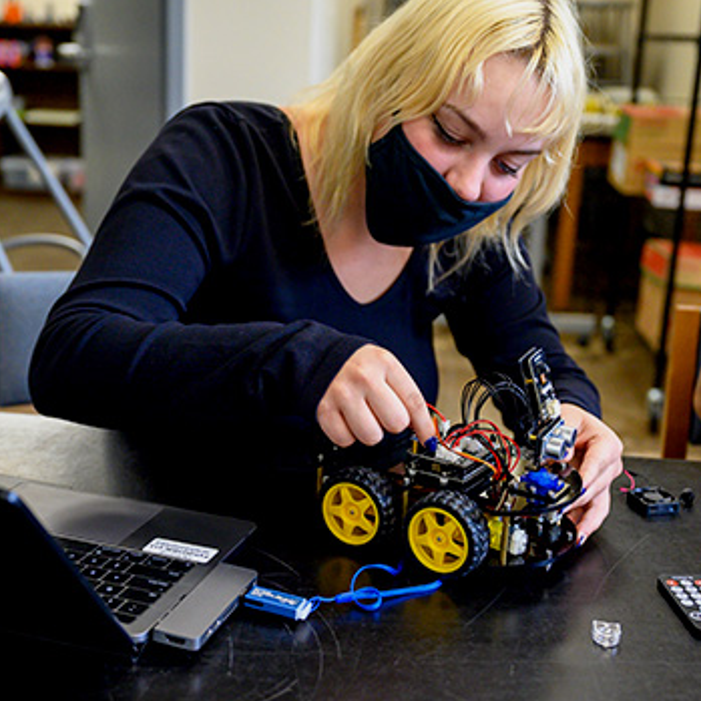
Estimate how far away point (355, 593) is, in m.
0.792
